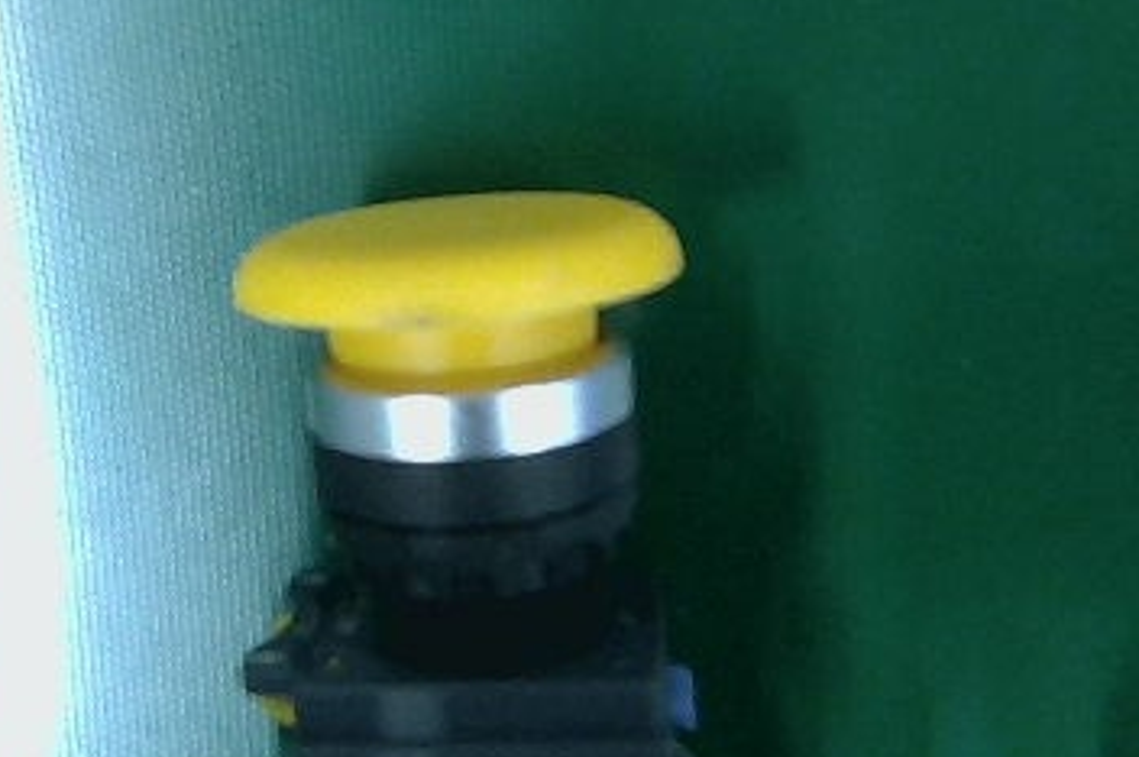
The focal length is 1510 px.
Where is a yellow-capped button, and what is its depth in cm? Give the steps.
Location: (474, 286)
Endpoints: (238, 306), (674, 277)
Size in the image = √((674 − 238)² + (306 − 277)²) = 437 px
Real size ≈ 3.8 cm
Distance from the camera = focal length × real size ÷ size in the image = 1510 × 3.8 ÷ 437 = 13.1 cm
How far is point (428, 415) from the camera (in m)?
0.125
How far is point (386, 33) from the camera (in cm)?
14.6
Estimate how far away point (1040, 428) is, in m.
0.146
